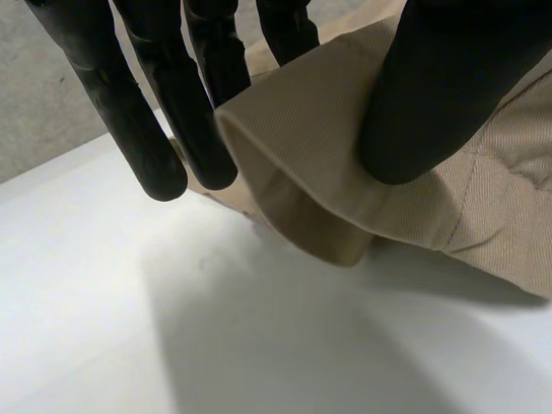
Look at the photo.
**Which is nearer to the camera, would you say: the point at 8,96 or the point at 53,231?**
the point at 53,231

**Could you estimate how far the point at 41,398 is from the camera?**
Close to 16 cm.

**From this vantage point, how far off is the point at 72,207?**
Approximately 37 cm.

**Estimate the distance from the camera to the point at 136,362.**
That's 16 cm.

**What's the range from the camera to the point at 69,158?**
About 58 cm from the camera.

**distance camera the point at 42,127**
61 cm, roughly.

